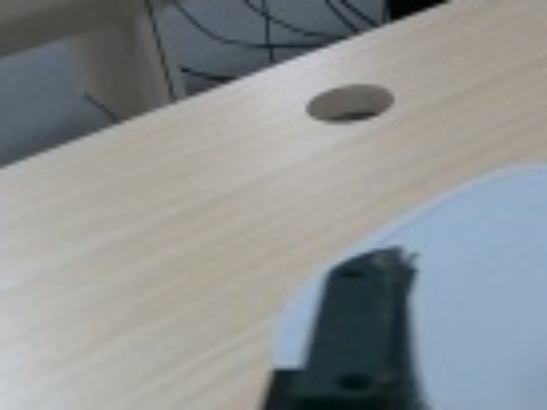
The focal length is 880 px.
What's the length of the vector from the spot at 78,407 to the spot at 166,311? [centimeters] Close to 5.6 centimetres.
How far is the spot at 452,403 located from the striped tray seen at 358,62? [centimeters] This image doesn't seem to have a striped tray in it.
I need to know: is the spot at 428,174 over 70 centimetres from the camera? Reply YES or NO. NO.
At which pixel can you see the matt white plastic lid, and how far away, in centimeters? 544,303, 14.2 centimetres
